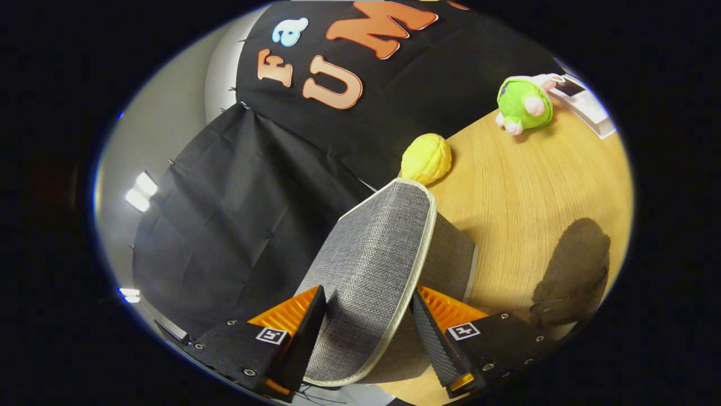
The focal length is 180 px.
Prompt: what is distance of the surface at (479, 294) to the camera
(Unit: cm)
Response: 18.2cm

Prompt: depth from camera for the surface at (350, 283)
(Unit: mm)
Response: 126mm

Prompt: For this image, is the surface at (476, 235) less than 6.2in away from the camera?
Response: Nope

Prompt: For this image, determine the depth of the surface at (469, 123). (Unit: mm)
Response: 533mm

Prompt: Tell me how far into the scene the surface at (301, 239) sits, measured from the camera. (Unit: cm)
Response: 87.4cm

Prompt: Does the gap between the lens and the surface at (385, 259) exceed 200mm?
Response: Nope

